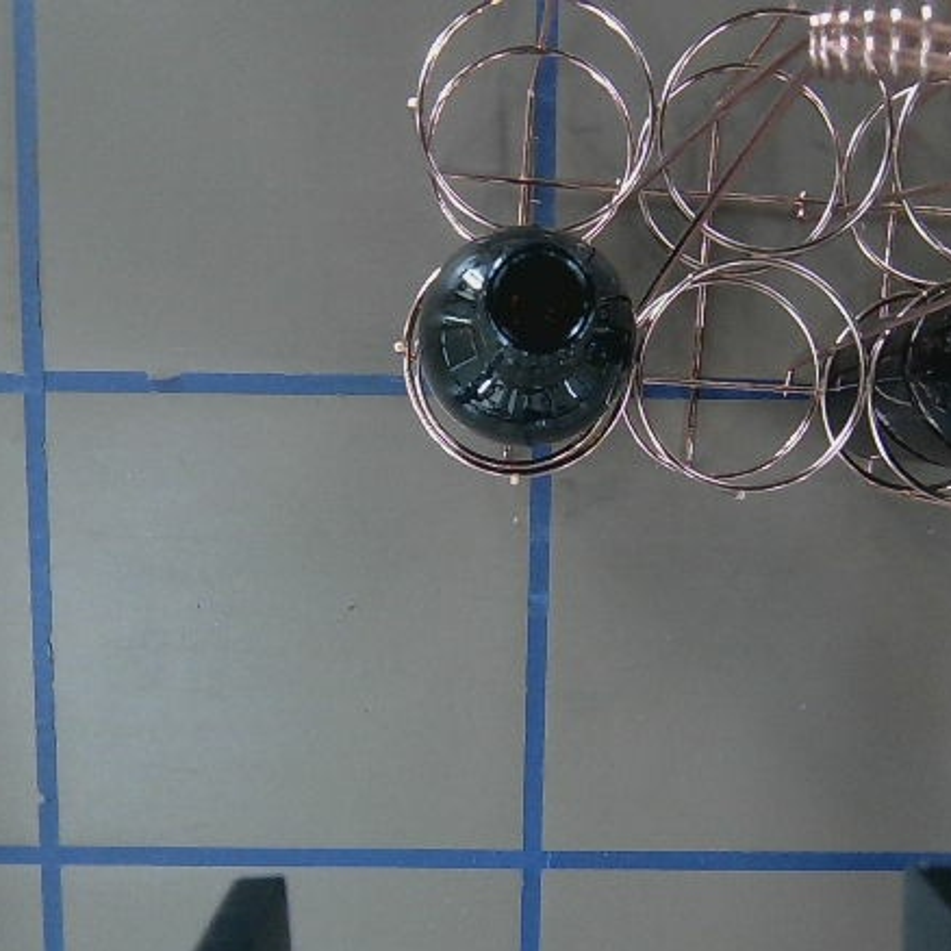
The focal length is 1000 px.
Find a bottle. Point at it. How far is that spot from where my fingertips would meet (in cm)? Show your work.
Where the fingertips would meet: pixel (590, 891), depth ≈ 16.0 cm
Bottle: pixel (526, 324), depth ≈ 23.0 cm
Forward = object depth - fingertip depth = 23.0 - 16.0 = 7.0 cm
Right of the fingertips ≈ -1.0 cm
Down from the fingertips ≈ -10.4 cm
Total distance = √(forward² + right² + down²) = √(7.0² + (-1.0)² + (-10.4)²) = 12.6 cm
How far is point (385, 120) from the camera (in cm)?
46.9
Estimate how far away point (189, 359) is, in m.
0.48
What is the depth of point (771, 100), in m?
0.47
